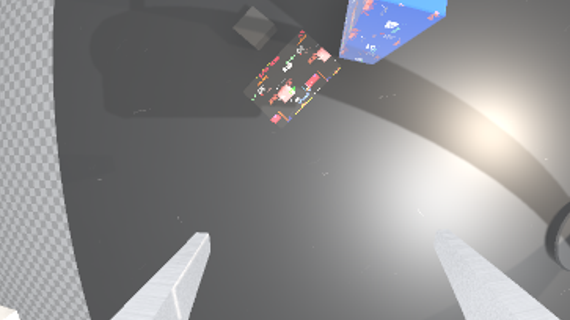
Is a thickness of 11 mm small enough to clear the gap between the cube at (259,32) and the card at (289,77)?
Yes.
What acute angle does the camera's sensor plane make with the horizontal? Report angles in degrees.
10
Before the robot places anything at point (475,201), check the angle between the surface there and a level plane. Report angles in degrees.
0
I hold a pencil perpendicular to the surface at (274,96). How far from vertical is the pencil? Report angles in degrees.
0
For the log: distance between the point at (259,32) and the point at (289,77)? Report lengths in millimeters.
55
